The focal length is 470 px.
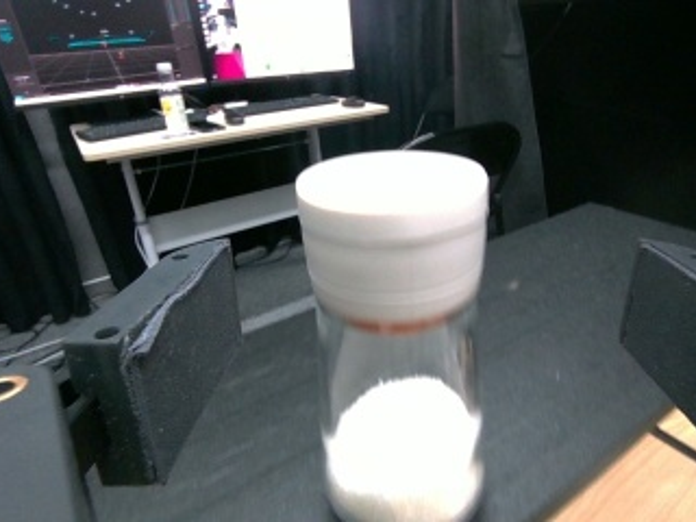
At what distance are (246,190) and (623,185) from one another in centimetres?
158.7

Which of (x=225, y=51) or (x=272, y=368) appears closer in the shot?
(x=272, y=368)

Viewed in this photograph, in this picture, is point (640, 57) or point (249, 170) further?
point (249, 170)

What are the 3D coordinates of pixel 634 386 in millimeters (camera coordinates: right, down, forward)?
(140, 62, 219)

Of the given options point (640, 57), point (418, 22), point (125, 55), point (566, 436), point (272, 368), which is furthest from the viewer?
point (418, 22)

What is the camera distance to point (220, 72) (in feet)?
6.024

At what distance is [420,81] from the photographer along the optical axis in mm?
2425

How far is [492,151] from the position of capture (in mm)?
1195

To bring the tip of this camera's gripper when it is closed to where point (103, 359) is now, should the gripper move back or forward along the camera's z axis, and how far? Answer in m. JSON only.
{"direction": "back", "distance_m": 0.041}

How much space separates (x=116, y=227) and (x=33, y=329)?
0.500m

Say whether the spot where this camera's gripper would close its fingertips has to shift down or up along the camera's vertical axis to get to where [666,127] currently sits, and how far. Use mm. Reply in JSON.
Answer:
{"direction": "up", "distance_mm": 273}

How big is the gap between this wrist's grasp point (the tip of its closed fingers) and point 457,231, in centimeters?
1.9

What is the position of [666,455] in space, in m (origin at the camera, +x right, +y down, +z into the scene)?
(0.295, 0.181, 0.409)

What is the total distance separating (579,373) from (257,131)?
144.7 centimetres

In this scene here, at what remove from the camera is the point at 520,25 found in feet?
3.734

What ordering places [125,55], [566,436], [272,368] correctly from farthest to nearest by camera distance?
[125,55], [272,368], [566,436]

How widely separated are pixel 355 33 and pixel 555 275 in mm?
2131

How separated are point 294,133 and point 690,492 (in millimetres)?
2013

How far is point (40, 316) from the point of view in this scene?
2015 millimetres

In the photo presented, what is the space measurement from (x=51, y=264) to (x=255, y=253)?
0.858 meters

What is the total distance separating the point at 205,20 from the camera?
1.748 metres

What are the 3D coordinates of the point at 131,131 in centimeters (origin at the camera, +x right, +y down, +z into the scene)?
(-67.5, -40.7, 154.7)

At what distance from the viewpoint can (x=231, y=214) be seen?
1978 millimetres

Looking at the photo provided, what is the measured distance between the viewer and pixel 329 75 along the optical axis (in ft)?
6.591

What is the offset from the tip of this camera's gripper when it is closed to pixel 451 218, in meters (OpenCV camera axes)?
(0.006, -0.018, 0.006)

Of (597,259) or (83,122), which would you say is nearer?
(597,259)

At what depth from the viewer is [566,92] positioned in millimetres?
1070
